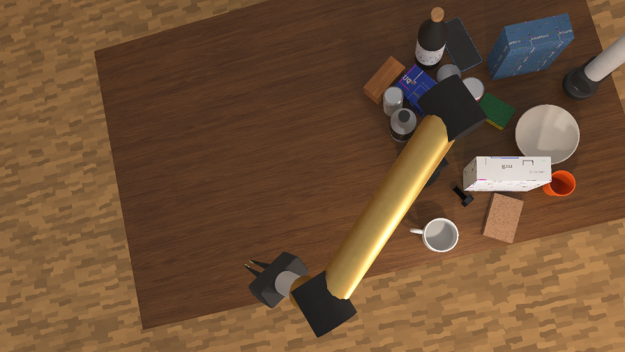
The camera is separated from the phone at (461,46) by 154 cm.
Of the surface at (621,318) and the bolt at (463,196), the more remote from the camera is the surface at (621,318).
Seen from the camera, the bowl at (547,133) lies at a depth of 148 cm.
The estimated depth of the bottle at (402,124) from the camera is 139 cm.
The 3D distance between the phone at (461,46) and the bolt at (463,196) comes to 44 cm.
